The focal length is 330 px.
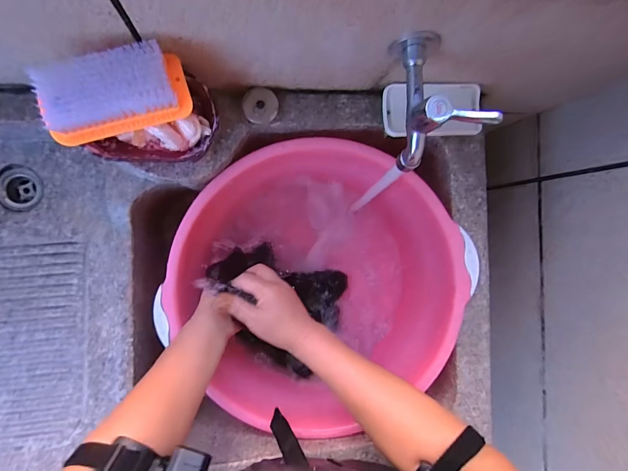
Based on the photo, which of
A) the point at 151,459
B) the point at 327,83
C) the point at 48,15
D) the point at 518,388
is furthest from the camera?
the point at 518,388

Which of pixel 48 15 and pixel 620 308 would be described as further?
pixel 620 308

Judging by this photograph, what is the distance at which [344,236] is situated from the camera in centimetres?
63.4

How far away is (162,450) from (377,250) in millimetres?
463

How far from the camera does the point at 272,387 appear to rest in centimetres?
54.8

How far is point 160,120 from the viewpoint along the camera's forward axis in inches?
13.19

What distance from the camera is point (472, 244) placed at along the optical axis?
480 millimetres

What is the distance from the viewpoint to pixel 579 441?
553mm

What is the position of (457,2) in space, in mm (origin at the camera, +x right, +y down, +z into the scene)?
(119, -194, 283)

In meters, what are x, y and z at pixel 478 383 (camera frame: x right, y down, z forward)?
(0.249, 0.224, 0.505)

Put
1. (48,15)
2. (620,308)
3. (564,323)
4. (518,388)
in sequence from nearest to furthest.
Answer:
(48,15) < (620,308) < (564,323) < (518,388)

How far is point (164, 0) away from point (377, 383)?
42.6 centimetres

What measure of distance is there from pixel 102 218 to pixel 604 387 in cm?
80.0

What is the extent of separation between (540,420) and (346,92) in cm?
67.9

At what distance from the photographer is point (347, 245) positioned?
2.092ft

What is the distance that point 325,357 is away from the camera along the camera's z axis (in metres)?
0.41

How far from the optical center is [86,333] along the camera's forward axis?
17.93 inches

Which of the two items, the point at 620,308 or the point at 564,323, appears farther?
the point at 564,323

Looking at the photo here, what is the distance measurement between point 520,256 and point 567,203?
142 mm

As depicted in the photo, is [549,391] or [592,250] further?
[549,391]

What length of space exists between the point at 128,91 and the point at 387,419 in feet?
1.39

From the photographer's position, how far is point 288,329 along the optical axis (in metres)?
0.43

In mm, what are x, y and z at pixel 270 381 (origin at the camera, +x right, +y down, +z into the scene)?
(-75, 246, 556)
